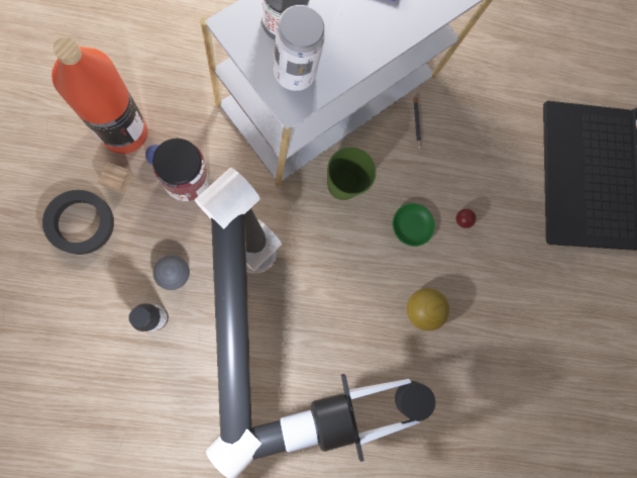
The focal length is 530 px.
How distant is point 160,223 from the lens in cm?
99.6

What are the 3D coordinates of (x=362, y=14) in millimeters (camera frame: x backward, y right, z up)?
(-781, 66, 329)

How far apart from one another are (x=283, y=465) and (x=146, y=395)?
0.270 m

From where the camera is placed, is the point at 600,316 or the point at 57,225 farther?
the point at 600,316

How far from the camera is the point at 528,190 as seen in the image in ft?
3.577

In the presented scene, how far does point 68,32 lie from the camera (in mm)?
1029

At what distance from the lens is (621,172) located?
110.7 cm

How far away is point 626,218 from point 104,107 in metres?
1.015

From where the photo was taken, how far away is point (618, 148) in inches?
43.89

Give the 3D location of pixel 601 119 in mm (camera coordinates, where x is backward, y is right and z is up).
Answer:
(-1120, 607, 256)

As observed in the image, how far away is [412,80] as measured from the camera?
1.086 metres

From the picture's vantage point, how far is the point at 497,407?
3.332 feet

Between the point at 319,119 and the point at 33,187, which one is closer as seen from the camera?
the point at 319,119

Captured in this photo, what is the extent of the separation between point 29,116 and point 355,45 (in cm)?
62.5

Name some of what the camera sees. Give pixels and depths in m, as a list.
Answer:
- cube [115, 178]: 0.960 m
- jar [181, 169]: 0.888 m
- ball [465, 218]: 1.025 m

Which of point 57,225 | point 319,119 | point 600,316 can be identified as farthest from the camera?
point 600,316

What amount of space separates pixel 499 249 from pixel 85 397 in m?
0.815

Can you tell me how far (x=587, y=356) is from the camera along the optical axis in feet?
3.450
